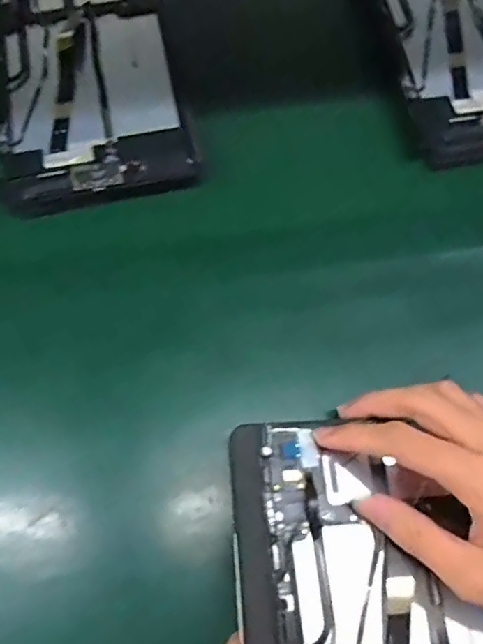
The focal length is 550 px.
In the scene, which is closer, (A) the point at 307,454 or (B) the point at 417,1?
(A) the point at 307,454

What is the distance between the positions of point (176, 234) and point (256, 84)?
0.156m

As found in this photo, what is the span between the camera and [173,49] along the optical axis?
0.509 metres

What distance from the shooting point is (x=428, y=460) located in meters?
0.294

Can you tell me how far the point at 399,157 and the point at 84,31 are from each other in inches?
11.40

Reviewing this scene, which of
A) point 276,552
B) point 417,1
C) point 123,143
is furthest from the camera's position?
point 417,1

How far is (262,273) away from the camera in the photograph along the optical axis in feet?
1.746

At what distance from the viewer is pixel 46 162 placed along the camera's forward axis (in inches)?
16.84

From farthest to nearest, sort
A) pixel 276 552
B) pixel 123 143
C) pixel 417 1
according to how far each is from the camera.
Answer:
pixel 417 1, pixel 123 143, pixel 276 552

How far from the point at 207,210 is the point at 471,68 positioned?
256 millimetres

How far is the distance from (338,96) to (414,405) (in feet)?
0.967

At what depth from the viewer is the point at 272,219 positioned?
20.50 inches

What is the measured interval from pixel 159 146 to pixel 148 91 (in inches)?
2.36

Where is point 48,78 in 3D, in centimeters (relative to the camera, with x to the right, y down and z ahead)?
(-16.1, -20.3, 45.7)

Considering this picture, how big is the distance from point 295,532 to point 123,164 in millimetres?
292

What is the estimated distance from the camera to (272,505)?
31.9cm

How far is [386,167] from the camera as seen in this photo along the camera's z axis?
46.7cm

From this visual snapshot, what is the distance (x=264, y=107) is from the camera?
0.508 m

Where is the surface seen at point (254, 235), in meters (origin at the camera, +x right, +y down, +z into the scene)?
(0.012, -0.083, 0.530)

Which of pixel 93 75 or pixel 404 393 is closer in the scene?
pixel 404 393

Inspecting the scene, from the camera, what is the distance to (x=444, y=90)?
1.491ft

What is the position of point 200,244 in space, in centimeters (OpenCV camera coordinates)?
(-4.0, -7.5, 53.8)

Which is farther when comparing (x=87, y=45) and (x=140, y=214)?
(x=140, y=214)
